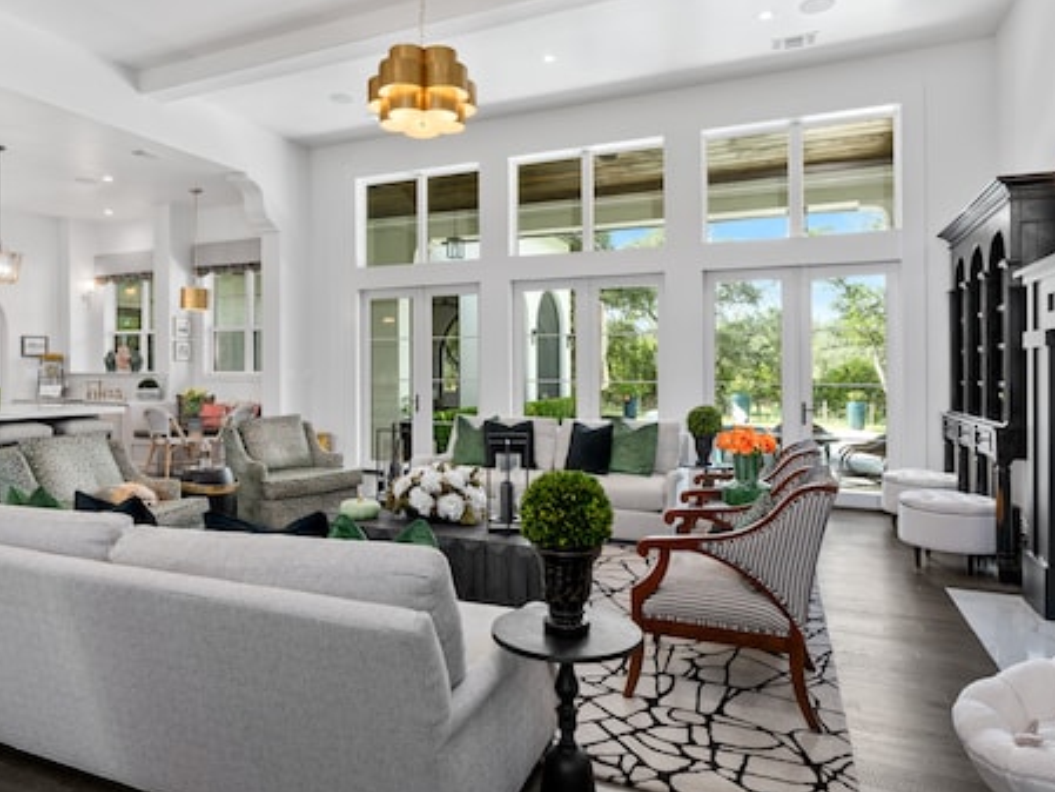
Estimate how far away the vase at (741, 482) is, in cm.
418.8
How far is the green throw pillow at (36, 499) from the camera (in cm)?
296.5
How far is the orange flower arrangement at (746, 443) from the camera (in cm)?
419.5
